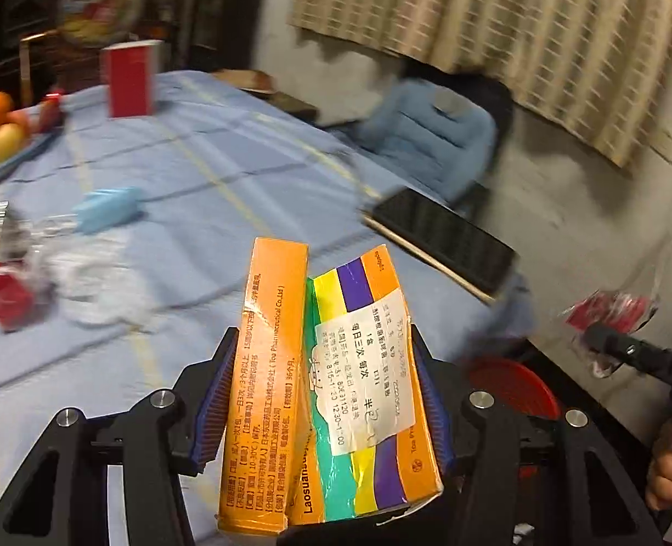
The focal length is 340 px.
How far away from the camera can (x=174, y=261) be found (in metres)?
0.25

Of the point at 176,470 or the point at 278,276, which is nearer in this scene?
the point at 176,470

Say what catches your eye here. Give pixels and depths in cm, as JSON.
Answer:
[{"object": "small pale blue packet", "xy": [107, 210], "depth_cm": 24.8}, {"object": "red box", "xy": [131, 79], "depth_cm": 41.1}, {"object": "tabletop", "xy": [211, 161], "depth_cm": 37.6}, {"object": "crushed medicine carton", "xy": [321, 391], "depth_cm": 11.1}]

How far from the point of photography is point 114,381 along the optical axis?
168 mm

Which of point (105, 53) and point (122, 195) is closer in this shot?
point (122, 195)

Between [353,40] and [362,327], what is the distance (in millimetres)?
1236

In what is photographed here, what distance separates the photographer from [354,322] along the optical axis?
0.410 feet

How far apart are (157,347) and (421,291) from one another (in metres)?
0.20

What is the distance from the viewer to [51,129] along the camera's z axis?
36.2 cm

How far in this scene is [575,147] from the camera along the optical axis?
2.365 feet

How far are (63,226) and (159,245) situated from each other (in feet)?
0.39

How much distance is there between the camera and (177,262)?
0.25 metres

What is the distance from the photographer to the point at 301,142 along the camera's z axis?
1.430 ft

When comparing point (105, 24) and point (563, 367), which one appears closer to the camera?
point (105, 24)

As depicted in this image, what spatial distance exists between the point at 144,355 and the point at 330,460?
0.500 ft

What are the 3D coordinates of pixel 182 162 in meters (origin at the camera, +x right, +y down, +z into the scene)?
(-0.186, -0.133, 0.366)

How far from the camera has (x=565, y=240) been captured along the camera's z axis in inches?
33.85

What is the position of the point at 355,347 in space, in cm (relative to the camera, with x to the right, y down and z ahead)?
(0.7, 2.7, 11.8)
